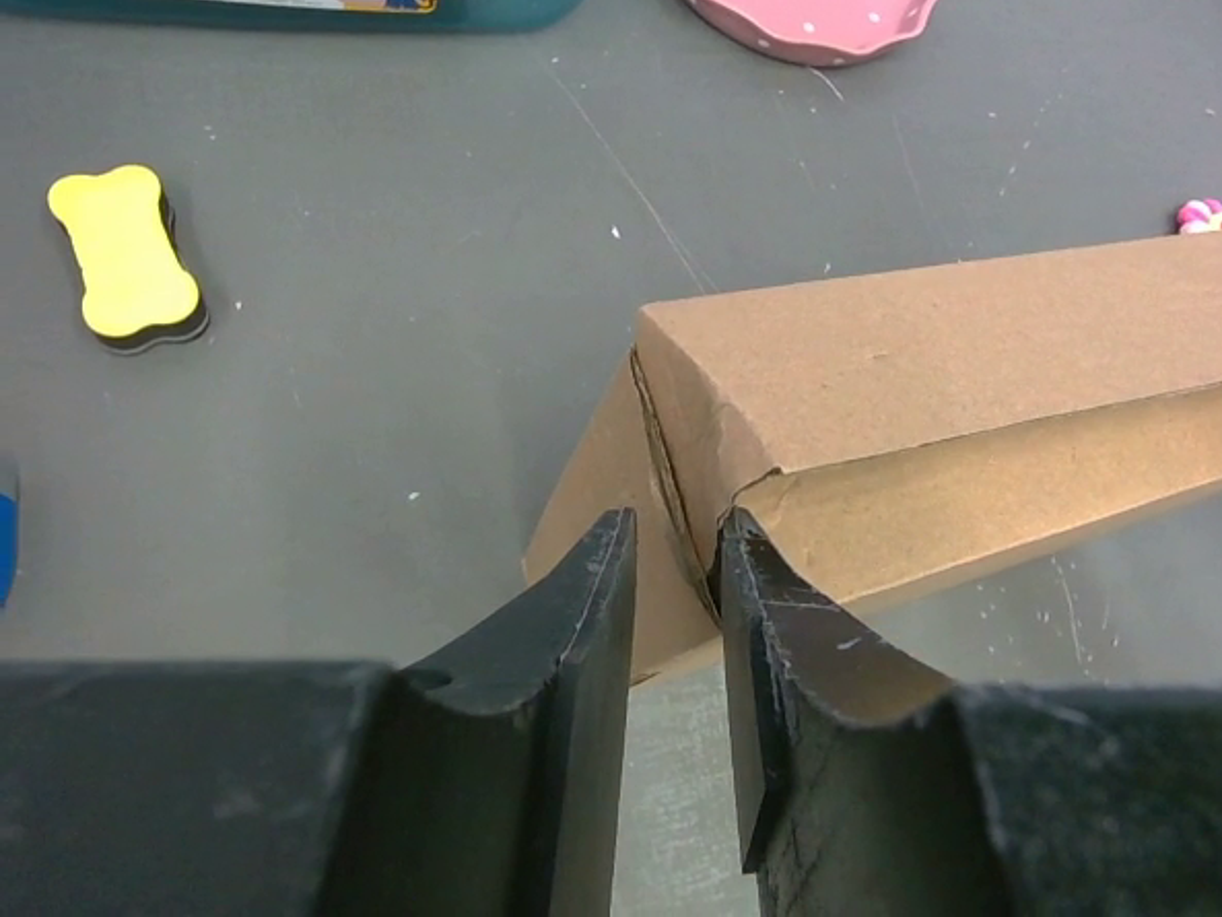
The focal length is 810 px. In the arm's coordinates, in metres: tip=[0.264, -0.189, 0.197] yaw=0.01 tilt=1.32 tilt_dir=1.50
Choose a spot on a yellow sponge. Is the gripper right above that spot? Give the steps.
Yellow sponge: pixel (145, 303)
Going straight down, the gripper lands at: (663, 538)
Error right in the image ≈ -0.158 m
Error up in the image ≈ 0.118 m
Image right, in the arm's axes = (cos(yaw), sin(yaw)) = (cos(0.01), sin(0.01)) = (1.000, 0.010)
Image up, in the arm's axes = (-sin(yaw), cos(yaw)) = (-0.010, 1.000)
Move = error right * image right + error up * image up = -0.158 * (1.000, 0.010) + 0.118 * (-0.010, 1.000) = (-0.159, 0.116) m
New position = tip + move = (0.264, -0.189) + (-0.159, 0.116) = (0.105, -0.073) m
Distance to move = sqrt((-0.159)^2 + 0.116^2) = 0.197 m
Lined up (within 0.02 m)? 0.197 >= 0.02, so no
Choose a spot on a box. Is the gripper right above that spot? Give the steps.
Box: pixel (928, 427)
Going straight down, the gripper lands at: (663, 538)
Error right in the image ≈ 0.041 m
Error up in the image ≈ 0.016 m
Image right, in the arm's axes = (cos(yaw), sin(yaw)) = (cos(0.01), sin(0.01)) = (1.000, 0.010)
Image up, in the arm's axes = (-sin(yaw), cos(yaw)) = (-0.010, 1.000)
Move = error right * image right + error up * image up = 0.041 * (1.000, 0.010) + 0.016 * (-0.010, 1.000) = (0.041, 0.016) m
New position = tip + move = (0.264, -0.189) + (0.041, 0.016) = (0.305, -0.173) m
Distance to move = sqrt(0.041^2 + 0.016^2) = 0.044 m
Lined up (within 0.02 m)? 0.044 >= 0.02, so no
